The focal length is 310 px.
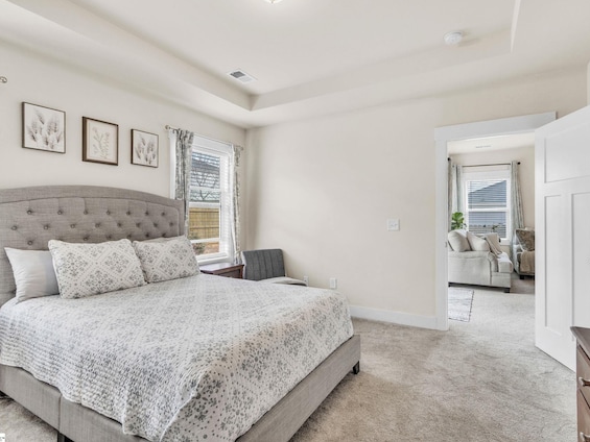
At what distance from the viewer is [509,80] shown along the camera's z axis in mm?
2905

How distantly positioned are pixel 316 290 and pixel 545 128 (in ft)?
8.07

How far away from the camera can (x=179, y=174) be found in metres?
3.60

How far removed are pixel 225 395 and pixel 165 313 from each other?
32.0 inches

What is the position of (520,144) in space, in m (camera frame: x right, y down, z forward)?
(4.72, -1.60, 6.32)

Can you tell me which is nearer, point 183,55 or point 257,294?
point 257,294

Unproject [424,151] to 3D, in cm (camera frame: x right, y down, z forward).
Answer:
(142, -76, 336)

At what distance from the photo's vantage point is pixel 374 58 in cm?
291

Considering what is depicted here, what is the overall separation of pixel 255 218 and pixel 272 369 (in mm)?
3213

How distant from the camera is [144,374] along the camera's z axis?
1326 mm

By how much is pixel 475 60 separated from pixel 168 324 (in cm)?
302

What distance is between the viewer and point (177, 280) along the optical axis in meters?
2.82

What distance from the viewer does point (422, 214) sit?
3.38m

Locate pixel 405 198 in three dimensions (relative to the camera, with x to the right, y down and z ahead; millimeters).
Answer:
(1256, -253, 3484)

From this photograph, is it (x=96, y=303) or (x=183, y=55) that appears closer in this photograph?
(x=96, y=303)

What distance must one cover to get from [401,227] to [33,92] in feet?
11.7

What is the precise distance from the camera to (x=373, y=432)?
69.1 inches

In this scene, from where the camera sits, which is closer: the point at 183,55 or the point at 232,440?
the point at 232,440

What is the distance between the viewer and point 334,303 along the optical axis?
228 centimetres

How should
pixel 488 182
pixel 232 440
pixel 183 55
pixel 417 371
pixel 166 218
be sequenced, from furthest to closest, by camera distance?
pixel 488 182, pixel 166 218, pixel 183 55, pixel 417 371, pixel 232 440

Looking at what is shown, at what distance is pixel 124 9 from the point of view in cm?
228

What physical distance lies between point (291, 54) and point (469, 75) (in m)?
1.64

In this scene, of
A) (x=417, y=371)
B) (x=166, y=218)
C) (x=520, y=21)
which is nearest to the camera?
(x=520, y=21)
